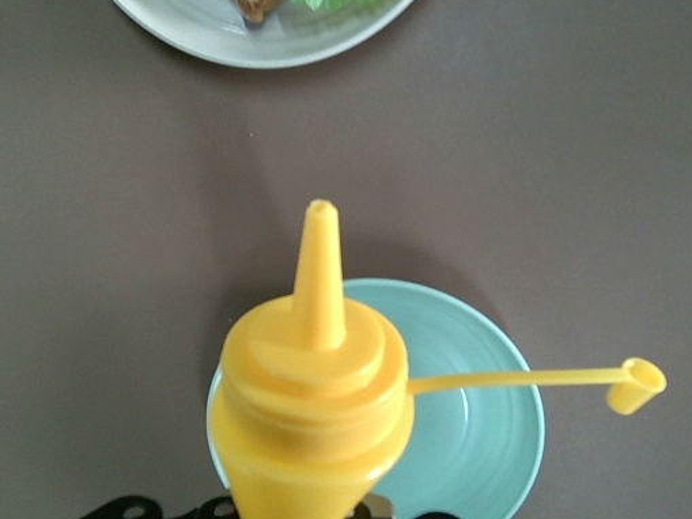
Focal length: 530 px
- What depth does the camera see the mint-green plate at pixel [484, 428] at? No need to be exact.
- The camera is 32 centimeters from the mint-green plate at pixel [484, 428].
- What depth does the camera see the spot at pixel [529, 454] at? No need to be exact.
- The camera is 30 centimeters from the spot at pixel [529, 454].
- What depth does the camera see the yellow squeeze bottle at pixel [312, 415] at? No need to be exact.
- The camera is 9 centimeters from the yellow squeeze bottle at pixel [312, 415].
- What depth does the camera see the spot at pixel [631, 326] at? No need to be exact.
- The camera is 30 centimeters from the spot at pixel [631, 326].
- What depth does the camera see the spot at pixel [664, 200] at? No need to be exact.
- The camera is 28 centimeters from the spot at pixel [664, 200].
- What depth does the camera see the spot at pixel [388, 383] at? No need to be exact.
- The camera is 10 centimeters from the spot at pixel [388, 383].
